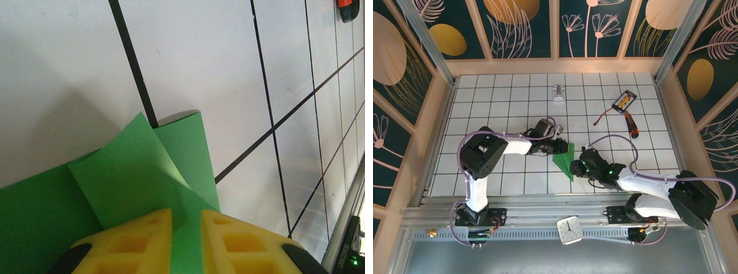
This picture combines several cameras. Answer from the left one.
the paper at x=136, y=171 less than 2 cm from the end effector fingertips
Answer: no
